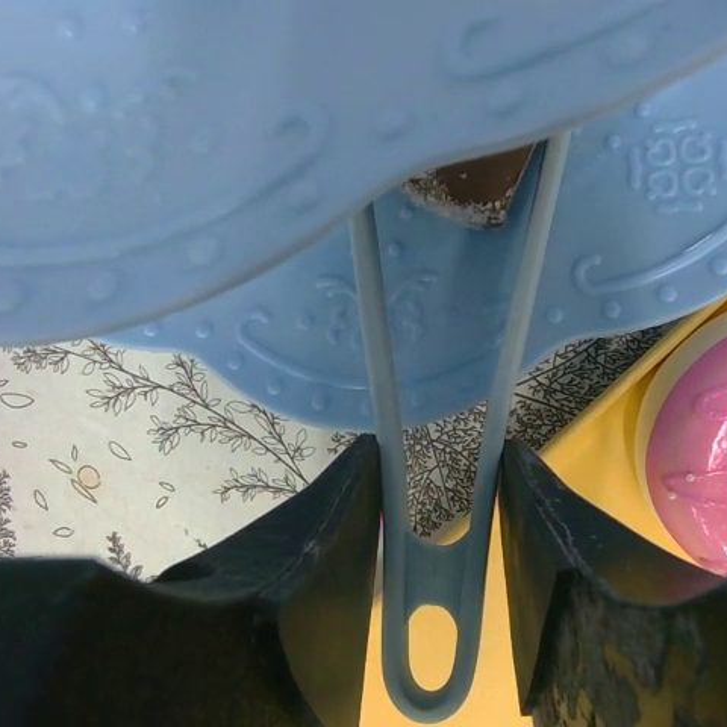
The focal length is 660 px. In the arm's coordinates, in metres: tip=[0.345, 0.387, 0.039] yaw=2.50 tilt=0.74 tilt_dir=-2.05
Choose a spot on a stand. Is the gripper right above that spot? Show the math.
Stand: at (100, 152)
Spot straight below the gripper: (458, 421)
Offset right in the picture ≈ -0.018 m
Offset up in the picture ≈ 0.051 m
Picture right, in the arm's axes = (cos(yaw), sin(yaw)) = (cos(2.50), sin(2.50)) = (-0.801, 0.598)
Picture up, in the arm's axes = (-sin(yaw), cos(yaw)) = (-0.598, -0.801)
Move = offset right × picture right + offset up × picture up = -0.018 × (-0.801, 0.598) + 0.051 × (-0.598, -0.801) = (-0.016, -0.052) m
Target = tip + move = (0.345, 0.387) + (-0.016, -0.052) = (0.329, 0.335) m
Length of the move = √((-0.016)² + (-0.052)²) = 0.054 m
Lined up (within 0.02 m)? 0.054 ≥ 0.02, so no
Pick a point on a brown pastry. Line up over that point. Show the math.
Brown pastry: at (470, 185)
Spot straight below the gripper: (458, 421)
Offset right in the picture ≈ 0.009 m
Offset up in the picture ≈ 0.057 m
Picture right, in the arm's axes = (cos(yaw), sin(yaw)) = (cos(2.50), sin(2.50)) = (-0.801, 0.598)
Picture up, in the arm's axes = (-sin(yaw), cos(yaw)) = (-0.598, -0.801)
Move = offset right × picture right + offset up × picture up = 0.009 × (-0.801, 0.598) + 0.057 × (-0.598, -0.801) = (-0.041, -0.040) m
Target = tip + move = (0.345, 0.387) + (-0.041, -0.040) = (0.304, 0.347) m
Length of the move = √((-0.041)² + (-0.040)²) = 0.057 m
Already lined up (within 0.02 m)? 0.057 ≥ 0.02, so no
